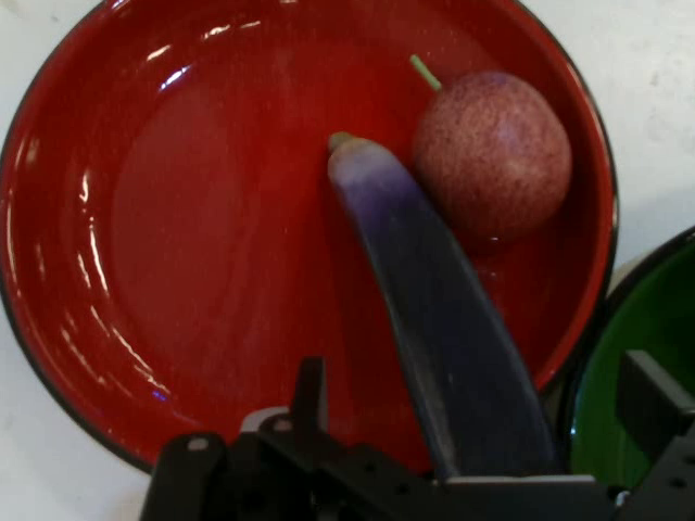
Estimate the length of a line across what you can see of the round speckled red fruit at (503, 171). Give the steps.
Real size ≈ 6.5 cm
Endpoints: (446, 86), (541, 226)
Size in the image = sqrt((541 - 446)^2 + (226 - 86)^2) = 169 px
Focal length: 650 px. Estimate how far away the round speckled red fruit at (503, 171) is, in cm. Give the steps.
Depth = focal length * real size / size in the image = 650 * 6.5 / 169 = 25.0 cm
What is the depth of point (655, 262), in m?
0.252
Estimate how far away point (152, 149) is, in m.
0.296
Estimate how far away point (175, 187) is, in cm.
29.2
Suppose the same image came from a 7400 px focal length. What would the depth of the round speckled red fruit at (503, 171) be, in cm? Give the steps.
Depth = focal length * real size / size in the image = 7400 * 6.5 / 169 = 284.6 cm
